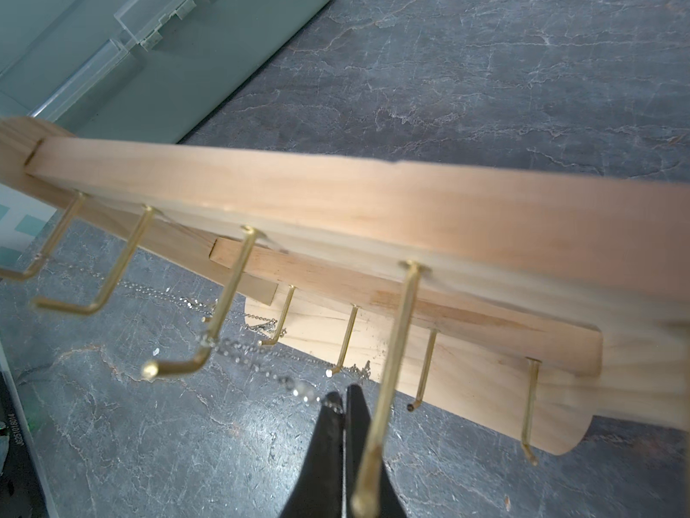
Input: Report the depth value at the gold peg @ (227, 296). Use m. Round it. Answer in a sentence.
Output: From where the picture was taken, the gold peg @ (227, 296) is about 0.08 m away.
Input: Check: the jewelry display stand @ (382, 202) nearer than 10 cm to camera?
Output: Yes.
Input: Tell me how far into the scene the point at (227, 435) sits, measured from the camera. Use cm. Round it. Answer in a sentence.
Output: The z-distance from the camera to the point at (227, 435) is 24 cm.
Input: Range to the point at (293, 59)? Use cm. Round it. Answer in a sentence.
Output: The camera is separated from the point at (293, 59) by 37 cm.
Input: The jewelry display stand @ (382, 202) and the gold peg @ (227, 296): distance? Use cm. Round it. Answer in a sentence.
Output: The gold peg @ (227, 296) lies at a distance from the jewelry display stand @ (382, 202) of about 5 cm.
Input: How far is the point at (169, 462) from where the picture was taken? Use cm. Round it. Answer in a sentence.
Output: The estimated depth of the point at (169, 462) from the camera is 25 cm.
